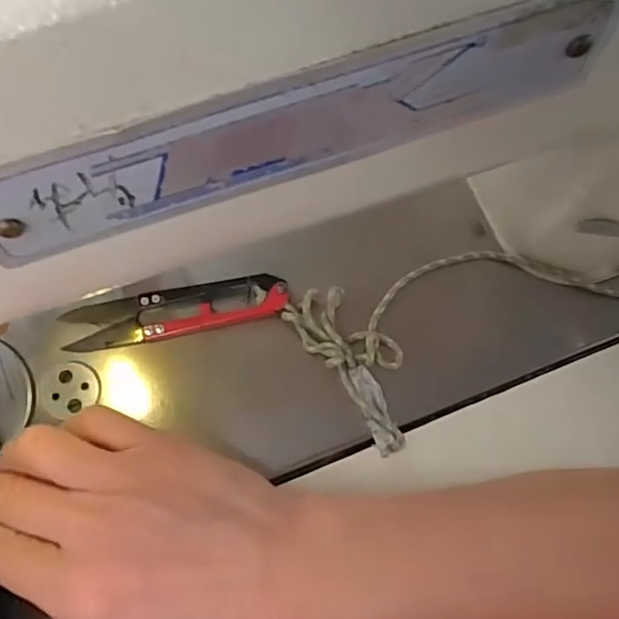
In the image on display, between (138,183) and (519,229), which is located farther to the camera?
(519,229)

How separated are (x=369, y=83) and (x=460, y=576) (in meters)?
0.19

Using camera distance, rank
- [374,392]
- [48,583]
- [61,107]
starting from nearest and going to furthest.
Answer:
[61,107] → [48,583] → [374,392]

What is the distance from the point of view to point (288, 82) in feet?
0.30

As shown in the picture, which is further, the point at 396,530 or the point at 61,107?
the point at 396,530

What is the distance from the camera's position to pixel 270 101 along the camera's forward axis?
0.301ft

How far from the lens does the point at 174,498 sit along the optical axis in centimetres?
22.1

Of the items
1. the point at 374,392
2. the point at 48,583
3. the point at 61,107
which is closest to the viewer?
the point at 61,107

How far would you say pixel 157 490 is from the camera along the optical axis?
0.726ft

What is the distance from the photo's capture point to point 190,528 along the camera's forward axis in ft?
0.70

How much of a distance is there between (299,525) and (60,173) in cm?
17.1

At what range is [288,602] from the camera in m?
0.21

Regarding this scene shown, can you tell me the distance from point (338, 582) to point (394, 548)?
0.078 feet

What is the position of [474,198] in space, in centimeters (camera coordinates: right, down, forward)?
(7.9, -5.3, 30.3)

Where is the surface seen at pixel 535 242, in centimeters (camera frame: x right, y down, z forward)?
(10.6, -3.1, 29.4)

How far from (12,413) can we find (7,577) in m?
0.08

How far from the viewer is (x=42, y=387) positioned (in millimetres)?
276

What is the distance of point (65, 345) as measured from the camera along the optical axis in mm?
280

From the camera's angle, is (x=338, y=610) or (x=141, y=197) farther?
(x=338, y=610)

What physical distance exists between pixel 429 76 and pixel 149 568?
182 mm

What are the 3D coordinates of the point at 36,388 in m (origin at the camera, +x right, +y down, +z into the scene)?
(-0.126, 0.037, 0.275)

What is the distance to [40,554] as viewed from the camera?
213 mm
